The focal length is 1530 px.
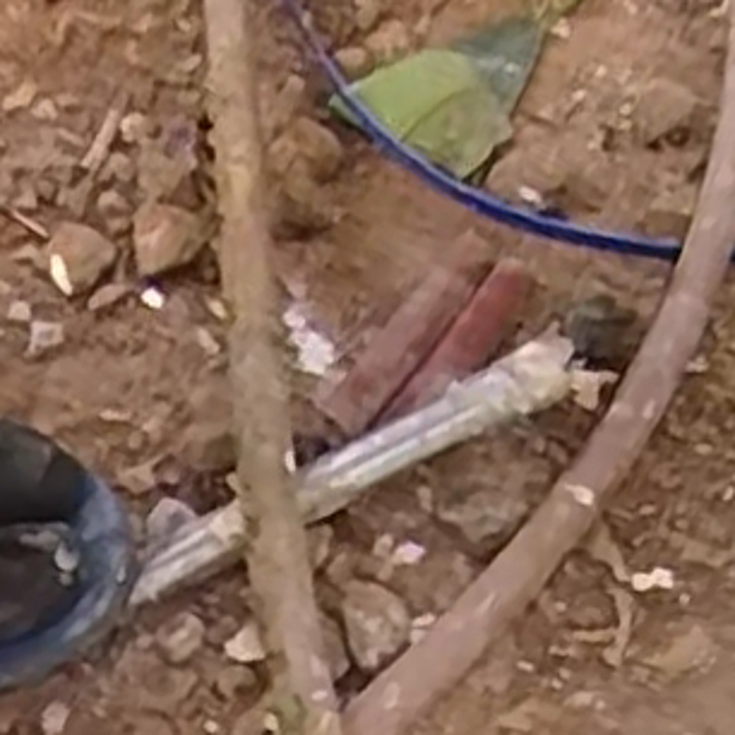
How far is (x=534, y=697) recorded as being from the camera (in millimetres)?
480

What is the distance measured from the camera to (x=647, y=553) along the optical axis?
523 millimetres

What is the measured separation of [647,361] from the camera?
0.545 meters

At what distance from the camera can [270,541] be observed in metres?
0.472

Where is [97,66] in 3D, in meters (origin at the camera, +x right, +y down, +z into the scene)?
(-0.116, -0.128, 0.673)

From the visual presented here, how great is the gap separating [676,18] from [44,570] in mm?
393

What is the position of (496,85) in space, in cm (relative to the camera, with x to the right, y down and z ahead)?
(5.4, -11.8, 65.3)

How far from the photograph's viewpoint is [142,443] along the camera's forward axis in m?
0.553

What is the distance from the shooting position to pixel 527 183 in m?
0.618

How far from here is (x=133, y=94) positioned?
0.666 metres

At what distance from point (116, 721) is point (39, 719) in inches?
0.97

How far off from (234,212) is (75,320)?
0.078 metres

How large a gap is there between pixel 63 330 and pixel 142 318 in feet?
0.099

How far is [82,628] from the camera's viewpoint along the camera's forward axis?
0.466 metres

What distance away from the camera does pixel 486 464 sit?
549 mm

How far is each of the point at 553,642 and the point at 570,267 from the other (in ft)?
0.544

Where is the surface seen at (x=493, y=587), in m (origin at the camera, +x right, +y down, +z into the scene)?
(0.041, 0.072, 0.496)
